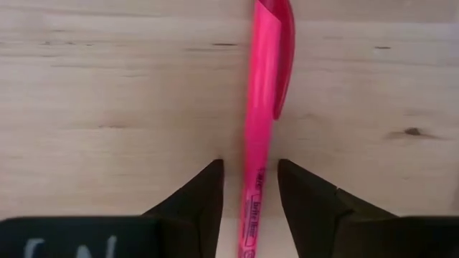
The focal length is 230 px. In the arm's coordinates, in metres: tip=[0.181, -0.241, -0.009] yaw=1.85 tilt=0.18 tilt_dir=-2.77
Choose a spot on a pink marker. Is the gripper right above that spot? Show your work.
Pink marker: at (273, 40)
Going straight down, the gripper lands at: (252, 171)
Gap right in the picture ~ 0.007 m
Gap up in the picture ~ 0.058 m
Picture right, in the arm's axes = (cos(yaw), sin(yaw)) = (cos(1.85), sin(1.85)) = (-0.276, 0.961)
Picture up, in the arm's axes = (-sin(yaw), cos(yaw)) = (-0.961, -0.276)
Move = gap right * picture right + gap up * picture up = 0.007 * (-0.276, 0.961) + 0.058 * (-0.961, -0.276) = (-0.058, -0.009) m
New position = tip + move = (0.181, -0.241) + (-0.058, -0.009) = (0.123, -0.250) m
Length of the move = sqrt((-0.058)**2 + (-0.009)**2) = 0.059 m
Lined up (within 0.02 m)? 0.059 >= 0.02, so no
